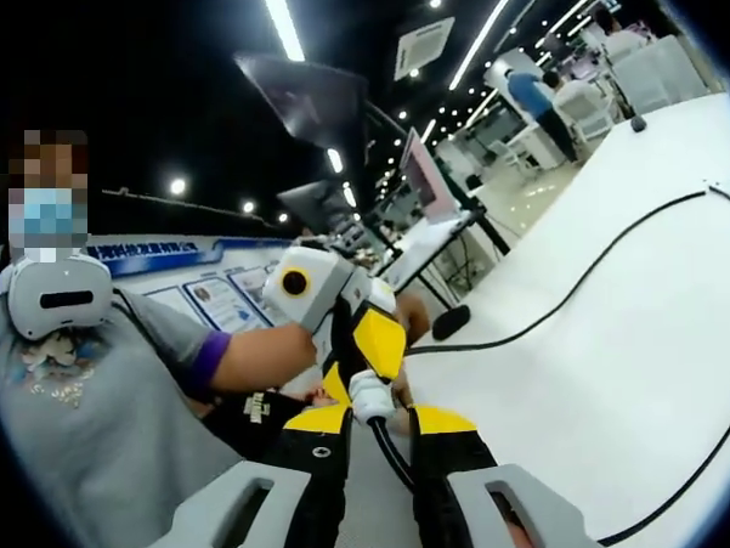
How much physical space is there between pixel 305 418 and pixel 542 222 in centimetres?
69.2

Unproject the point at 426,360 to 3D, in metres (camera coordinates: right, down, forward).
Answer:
(0.128, 0.178, 0.501)

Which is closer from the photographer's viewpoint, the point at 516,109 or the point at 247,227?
the point at 247,227

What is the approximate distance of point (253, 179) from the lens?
2.836 metres

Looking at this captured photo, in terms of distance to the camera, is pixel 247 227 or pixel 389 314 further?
pixel 247 227

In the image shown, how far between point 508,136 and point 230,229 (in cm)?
560.7

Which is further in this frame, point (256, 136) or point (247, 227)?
point (247, 227)

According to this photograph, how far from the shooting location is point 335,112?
0.587 meters

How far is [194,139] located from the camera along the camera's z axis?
1.685m

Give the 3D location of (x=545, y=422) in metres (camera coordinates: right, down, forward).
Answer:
(0.185, 0.150, 0.183)

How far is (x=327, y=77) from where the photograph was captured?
0.436 meters

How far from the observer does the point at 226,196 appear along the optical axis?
2630 mm

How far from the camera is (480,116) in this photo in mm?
4603

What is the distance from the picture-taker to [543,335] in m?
0.287

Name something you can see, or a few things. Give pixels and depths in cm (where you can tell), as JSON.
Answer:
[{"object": "gland", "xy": [372, 397], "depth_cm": 11.1}, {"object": "thin black cable", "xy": [390, 452]}]

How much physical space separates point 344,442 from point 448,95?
6.282 metres

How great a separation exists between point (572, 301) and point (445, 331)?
10.89 inches

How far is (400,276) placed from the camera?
2.216 ft
